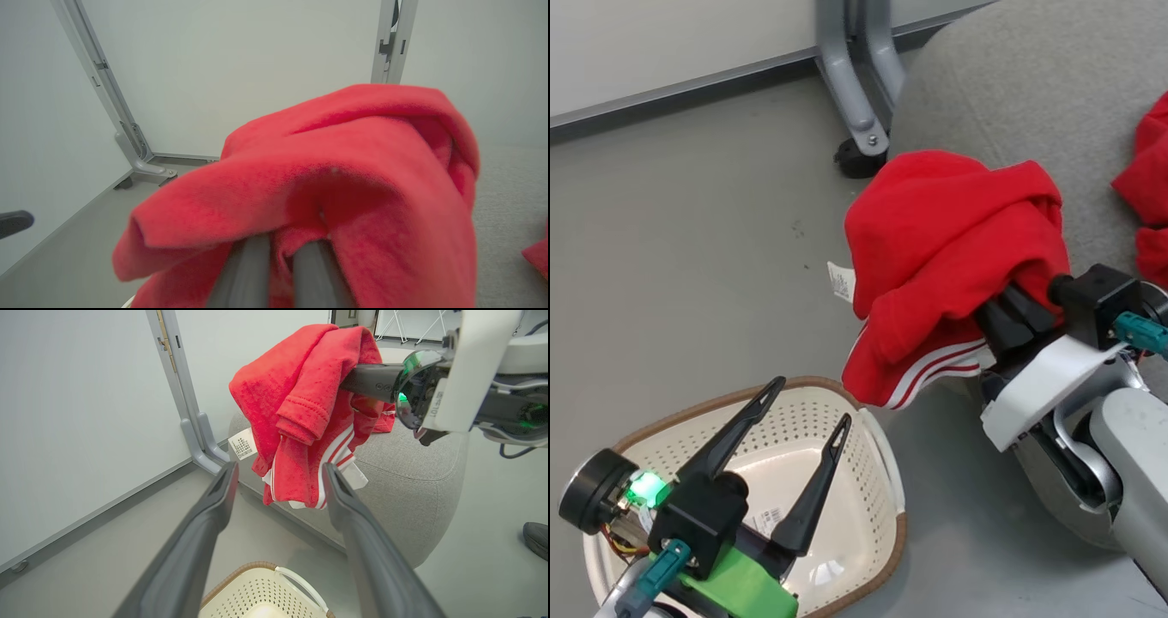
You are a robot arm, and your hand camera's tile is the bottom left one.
pixel (x=388, y=455) camera range: 376 mm
pixel (x=487, y=389) camera range: 104 mm
pixel (x=67, y=368) camera range: 469 mm
